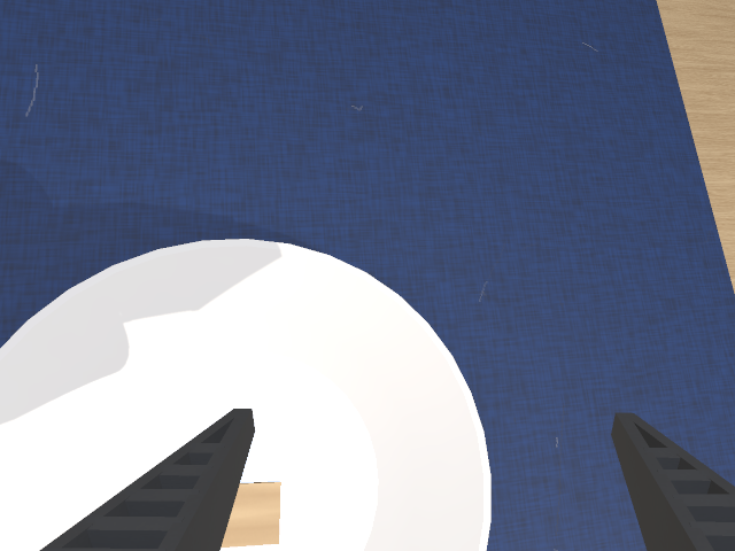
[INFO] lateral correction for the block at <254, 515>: left
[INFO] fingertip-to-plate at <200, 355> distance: 13.8 cm
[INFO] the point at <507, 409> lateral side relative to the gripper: right
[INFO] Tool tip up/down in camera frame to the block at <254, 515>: down
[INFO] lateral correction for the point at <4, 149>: left
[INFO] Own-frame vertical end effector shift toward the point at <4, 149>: up
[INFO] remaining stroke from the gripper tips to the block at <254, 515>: 4.6 cm
